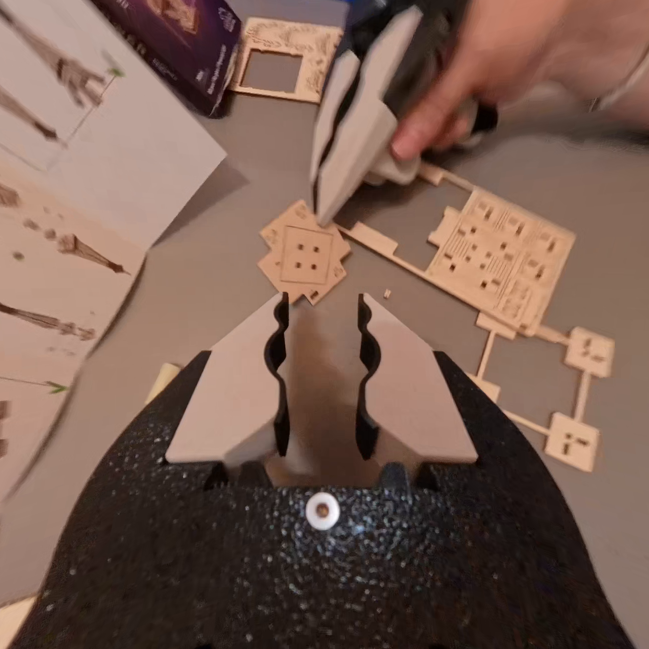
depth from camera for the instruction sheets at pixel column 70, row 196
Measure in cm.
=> 15.7 cm, roughly.
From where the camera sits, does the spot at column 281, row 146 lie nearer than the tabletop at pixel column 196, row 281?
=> No.
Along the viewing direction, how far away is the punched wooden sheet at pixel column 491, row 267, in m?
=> About 0.190 m.
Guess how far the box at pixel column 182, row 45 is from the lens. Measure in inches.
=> It's about 7.6 in away.
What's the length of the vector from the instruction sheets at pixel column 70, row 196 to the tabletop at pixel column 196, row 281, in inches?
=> I'd say 3.1 in.
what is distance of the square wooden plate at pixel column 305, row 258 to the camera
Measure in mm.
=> 169 mm.
